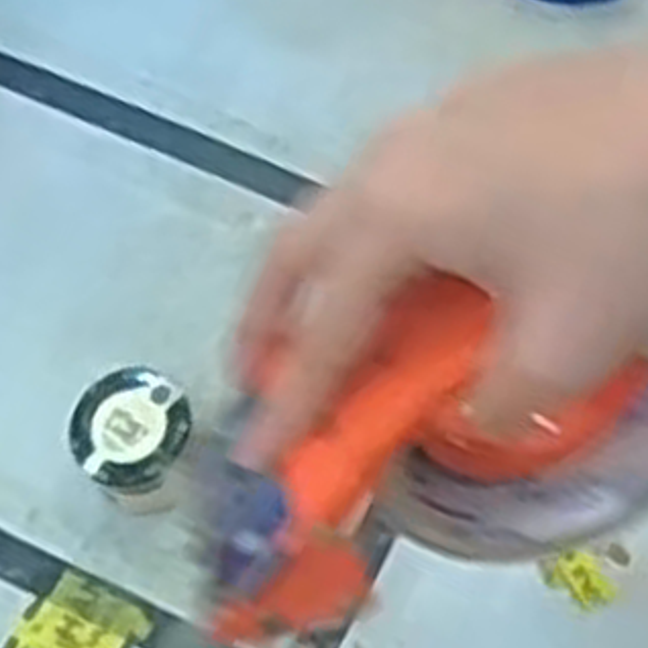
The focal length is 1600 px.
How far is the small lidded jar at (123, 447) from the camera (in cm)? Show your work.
Edge pixels: (134, 366), (134, 508)
Actual span: about 5.3 cm
Apparent span = 508 - 366 = 142 px
Distance = focal length * actual span / apparent span = 1600 * 5.3 / 142 = 59.7 cm
